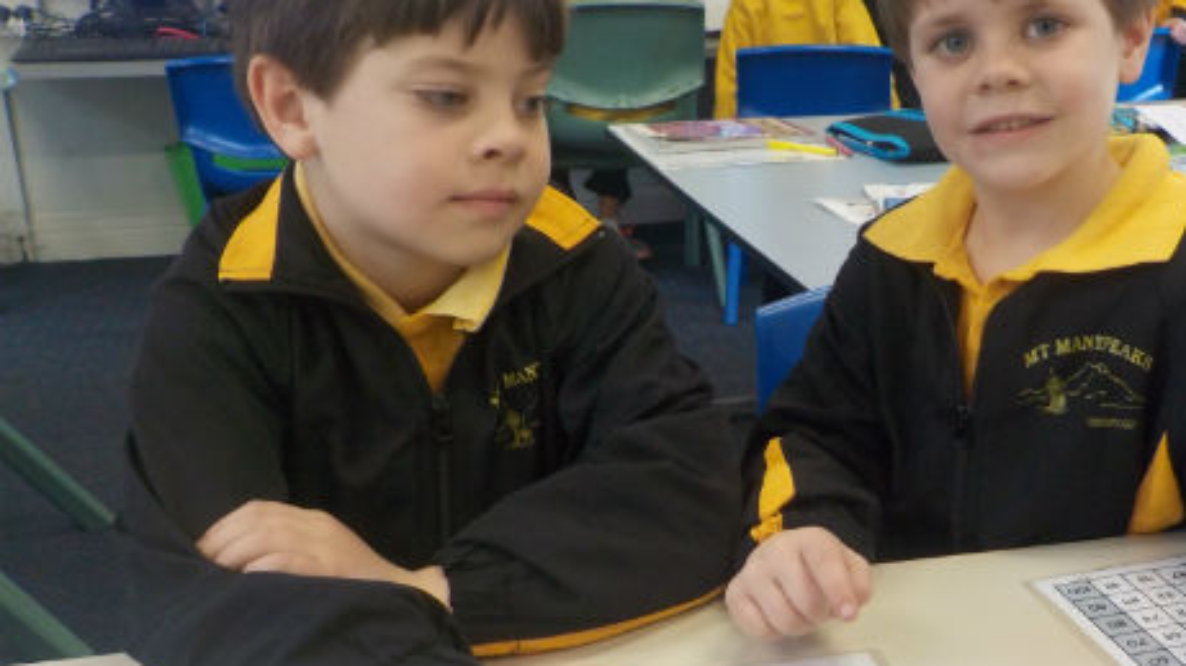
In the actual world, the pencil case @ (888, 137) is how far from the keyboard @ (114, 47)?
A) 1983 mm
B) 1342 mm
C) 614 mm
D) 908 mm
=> A
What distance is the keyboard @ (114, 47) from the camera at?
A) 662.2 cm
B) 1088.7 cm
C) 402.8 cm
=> C
